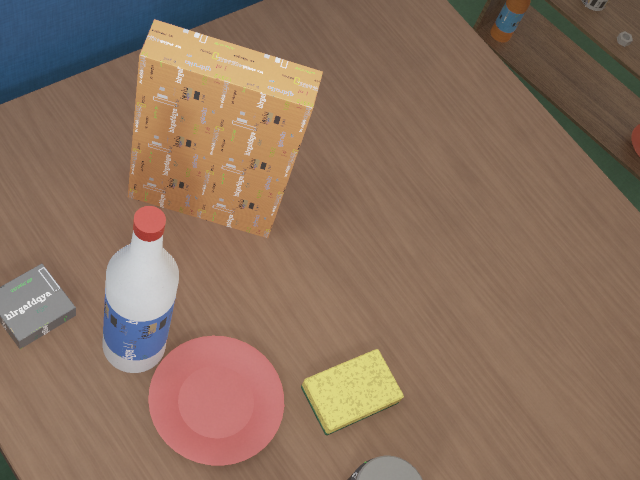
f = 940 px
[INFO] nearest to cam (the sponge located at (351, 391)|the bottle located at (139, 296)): bottle
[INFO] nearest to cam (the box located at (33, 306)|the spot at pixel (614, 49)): box located at (33, 306)
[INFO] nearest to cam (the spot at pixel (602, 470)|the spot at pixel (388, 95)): spot at pixel (602, 470)
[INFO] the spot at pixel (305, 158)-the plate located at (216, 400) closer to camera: plate located at (216, 400)
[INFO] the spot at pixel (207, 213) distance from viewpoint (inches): 49.0
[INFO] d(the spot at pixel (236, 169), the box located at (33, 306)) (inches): 11.5
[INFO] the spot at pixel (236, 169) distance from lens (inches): 45.2
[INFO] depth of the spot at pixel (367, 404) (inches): 45.5
